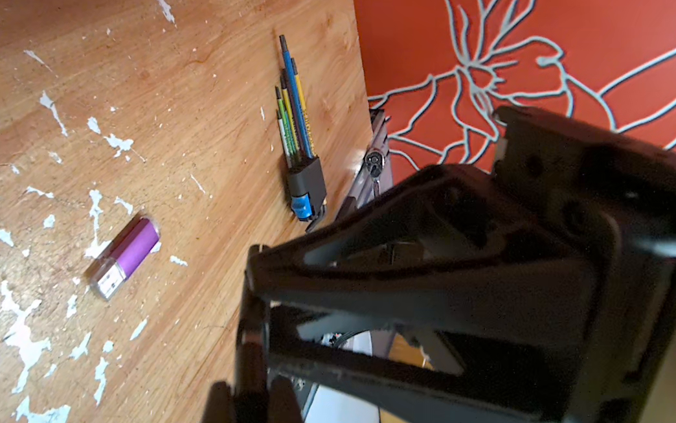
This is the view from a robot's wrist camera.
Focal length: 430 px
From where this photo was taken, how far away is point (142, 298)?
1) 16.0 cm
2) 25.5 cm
2)
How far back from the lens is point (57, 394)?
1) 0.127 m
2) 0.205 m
2)
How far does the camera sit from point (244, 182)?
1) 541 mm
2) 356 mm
2)
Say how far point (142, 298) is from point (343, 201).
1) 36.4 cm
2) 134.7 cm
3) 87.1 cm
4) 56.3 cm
1)
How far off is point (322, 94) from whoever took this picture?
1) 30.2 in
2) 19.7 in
2)
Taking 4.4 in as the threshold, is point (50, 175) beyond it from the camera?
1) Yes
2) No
1)
